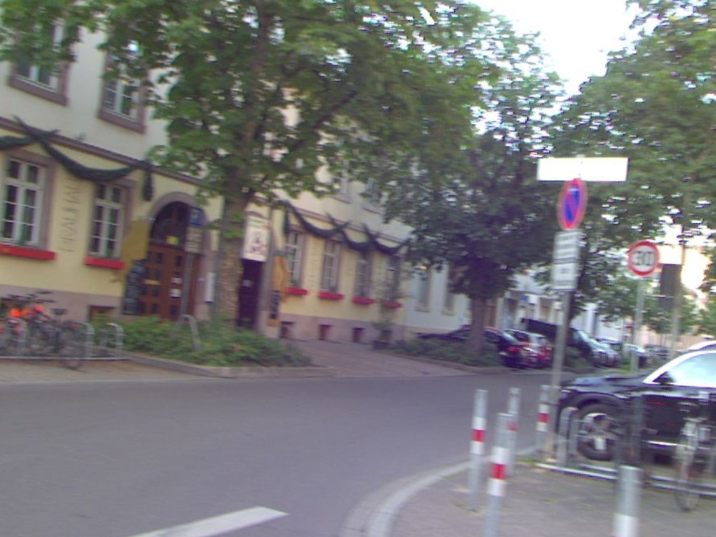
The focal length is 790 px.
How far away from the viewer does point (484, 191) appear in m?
26.9

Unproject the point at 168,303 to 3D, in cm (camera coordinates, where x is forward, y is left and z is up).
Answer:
(2342, 540, -100)

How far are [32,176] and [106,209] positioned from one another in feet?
6.46

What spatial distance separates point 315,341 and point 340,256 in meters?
3.49

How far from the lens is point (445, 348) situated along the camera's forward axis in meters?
27.4

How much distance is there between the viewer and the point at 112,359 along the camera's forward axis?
52.4 ft

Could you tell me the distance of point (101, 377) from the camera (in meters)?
13.4

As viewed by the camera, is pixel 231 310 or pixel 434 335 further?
pixel 434 335

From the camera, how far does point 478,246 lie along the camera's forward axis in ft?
86.3

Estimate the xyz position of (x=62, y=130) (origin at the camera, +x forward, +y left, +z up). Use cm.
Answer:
(1988, 695, 310)

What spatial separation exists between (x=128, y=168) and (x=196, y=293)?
14.7 ft

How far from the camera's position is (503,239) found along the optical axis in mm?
27509

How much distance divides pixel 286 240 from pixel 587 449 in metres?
18.7

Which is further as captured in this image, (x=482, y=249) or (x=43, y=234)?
(x=482, y=249)

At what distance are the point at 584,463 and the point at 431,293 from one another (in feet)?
92.6

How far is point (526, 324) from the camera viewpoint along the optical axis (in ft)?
134

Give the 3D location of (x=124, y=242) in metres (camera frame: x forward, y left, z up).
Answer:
(21.59, 6.05, 0.62)

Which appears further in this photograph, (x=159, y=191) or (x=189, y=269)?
(x=189, y=269)

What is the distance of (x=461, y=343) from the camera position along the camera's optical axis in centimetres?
2945

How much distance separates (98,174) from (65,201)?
1068 millimetres

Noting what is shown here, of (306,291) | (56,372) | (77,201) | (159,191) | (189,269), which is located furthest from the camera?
(306,291)

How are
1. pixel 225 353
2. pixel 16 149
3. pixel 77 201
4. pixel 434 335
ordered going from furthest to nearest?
pixel 434 335 > pixel 77 201 > pixel 16 149 > pixel 225 353

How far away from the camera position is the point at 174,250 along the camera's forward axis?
927 inches
